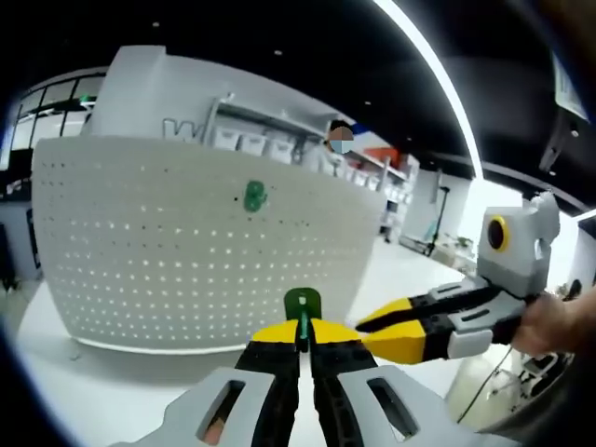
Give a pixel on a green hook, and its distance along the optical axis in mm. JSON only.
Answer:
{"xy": [254, 196], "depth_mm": 274}

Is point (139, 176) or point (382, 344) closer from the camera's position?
point (382, 344)

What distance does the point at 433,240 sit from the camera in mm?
1777

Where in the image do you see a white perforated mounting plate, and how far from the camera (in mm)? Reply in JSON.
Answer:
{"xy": [177, 242], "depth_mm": 234}

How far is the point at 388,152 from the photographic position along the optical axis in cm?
398.6

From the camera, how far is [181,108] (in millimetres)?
1846

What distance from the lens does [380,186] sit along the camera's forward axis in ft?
11.254

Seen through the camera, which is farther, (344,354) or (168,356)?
(168,356)

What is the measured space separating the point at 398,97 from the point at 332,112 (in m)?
1.214

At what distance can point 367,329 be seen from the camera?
0.453 ft

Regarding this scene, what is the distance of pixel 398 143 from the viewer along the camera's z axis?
3.858m

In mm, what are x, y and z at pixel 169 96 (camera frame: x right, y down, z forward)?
(-1656, -1662, 1681)

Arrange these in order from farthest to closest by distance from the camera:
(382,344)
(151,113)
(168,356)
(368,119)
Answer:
1. (368,119)
2. (151,113)
3. (168,356)
4. (382,344)

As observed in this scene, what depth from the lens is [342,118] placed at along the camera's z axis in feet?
8.863

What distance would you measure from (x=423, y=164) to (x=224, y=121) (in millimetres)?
4886

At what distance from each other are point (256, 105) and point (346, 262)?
275.5 cm

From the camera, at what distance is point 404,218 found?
4.509 m

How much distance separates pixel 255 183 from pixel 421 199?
5130mm

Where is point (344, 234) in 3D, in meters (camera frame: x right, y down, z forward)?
(0.088, 0.013, 0.399)
